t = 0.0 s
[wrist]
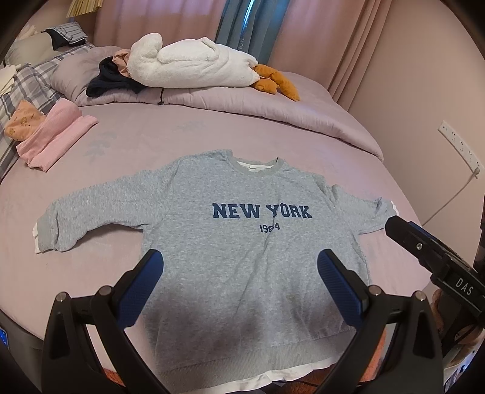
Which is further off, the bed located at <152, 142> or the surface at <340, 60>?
surface at <340, 60>
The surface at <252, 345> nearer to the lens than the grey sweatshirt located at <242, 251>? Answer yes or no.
Yes
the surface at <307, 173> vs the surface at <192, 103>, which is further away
surface at <192, 103>
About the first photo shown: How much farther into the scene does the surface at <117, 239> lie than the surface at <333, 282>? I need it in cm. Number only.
17
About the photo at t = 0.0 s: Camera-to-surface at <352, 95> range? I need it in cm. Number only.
129
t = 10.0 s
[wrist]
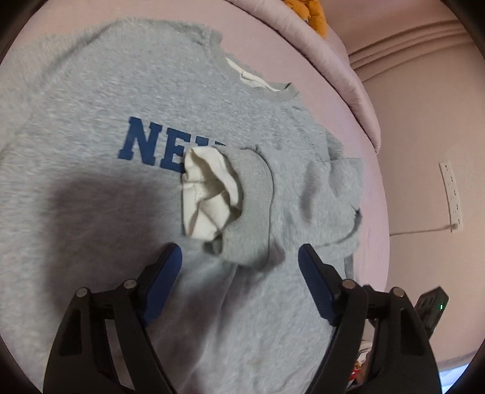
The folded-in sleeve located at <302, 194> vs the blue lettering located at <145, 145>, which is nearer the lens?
blue lettering
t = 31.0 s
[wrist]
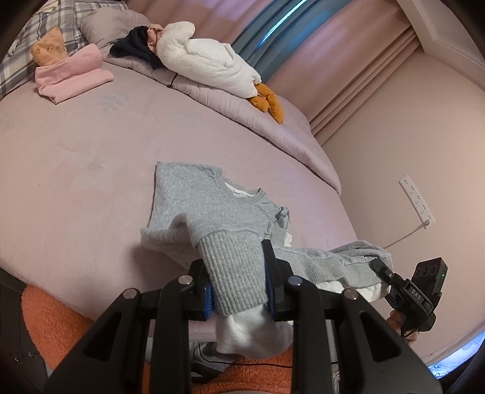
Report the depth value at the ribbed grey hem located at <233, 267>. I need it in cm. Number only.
9
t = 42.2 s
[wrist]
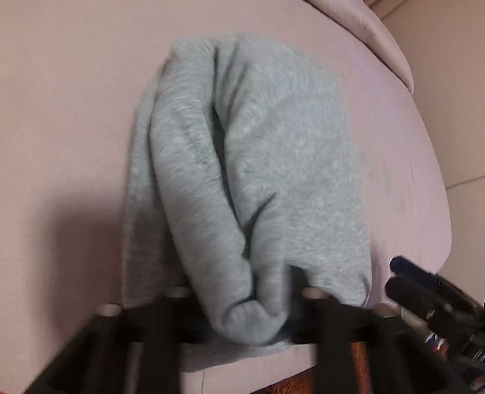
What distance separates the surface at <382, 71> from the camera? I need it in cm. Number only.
55
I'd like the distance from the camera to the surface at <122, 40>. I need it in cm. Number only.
16
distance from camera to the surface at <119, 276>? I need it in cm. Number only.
12
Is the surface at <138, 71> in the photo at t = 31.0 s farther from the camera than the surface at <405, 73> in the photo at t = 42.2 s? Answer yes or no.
No
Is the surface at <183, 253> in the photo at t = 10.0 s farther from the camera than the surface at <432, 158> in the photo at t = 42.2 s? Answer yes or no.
No
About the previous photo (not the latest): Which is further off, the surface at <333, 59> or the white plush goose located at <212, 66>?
surface at <333, 59>
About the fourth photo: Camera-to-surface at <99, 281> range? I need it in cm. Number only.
11
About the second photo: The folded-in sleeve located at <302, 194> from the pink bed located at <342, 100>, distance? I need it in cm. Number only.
55
